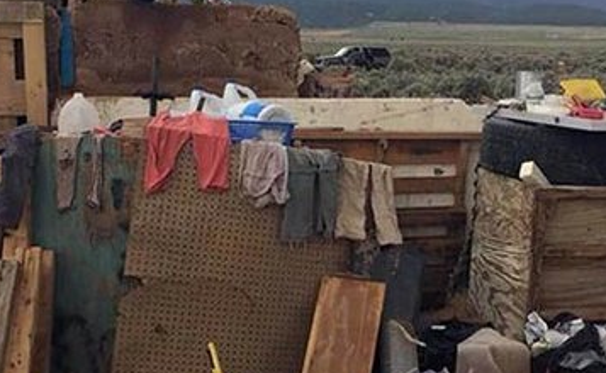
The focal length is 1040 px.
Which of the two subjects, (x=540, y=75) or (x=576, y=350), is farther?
(x=540, y=75)

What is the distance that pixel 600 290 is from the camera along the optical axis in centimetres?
592

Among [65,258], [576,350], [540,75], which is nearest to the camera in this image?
[65,258]

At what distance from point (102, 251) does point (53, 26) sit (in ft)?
6.11

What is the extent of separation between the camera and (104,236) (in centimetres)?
442

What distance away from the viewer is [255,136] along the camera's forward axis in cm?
464

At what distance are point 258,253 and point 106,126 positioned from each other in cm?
126

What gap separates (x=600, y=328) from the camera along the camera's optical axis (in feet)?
18.9

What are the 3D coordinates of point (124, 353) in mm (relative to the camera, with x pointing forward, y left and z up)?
(4381, 758, -711)

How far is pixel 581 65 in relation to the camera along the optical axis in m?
37.1

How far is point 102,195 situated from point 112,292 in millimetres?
418

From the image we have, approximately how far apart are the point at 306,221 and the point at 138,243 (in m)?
0.73

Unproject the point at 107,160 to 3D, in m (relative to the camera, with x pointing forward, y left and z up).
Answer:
(4.43, 0.84, 0.11)

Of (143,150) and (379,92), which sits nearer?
(143,150)

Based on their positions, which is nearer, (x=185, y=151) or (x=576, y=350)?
(x=185, y=151)

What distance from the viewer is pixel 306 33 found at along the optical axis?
257ft

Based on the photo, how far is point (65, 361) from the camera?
445 centimetres

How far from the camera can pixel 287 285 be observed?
4549 mm

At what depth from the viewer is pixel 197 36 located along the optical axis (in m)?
6.30

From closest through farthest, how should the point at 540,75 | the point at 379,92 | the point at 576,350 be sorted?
the point at 576,350 → the point at 540,75 → the point at 379,92

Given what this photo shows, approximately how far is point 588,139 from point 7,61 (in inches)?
125

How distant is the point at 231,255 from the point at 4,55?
1849 millimetres

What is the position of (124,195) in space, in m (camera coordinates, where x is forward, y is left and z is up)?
(4.44, 0.77, -0.04)
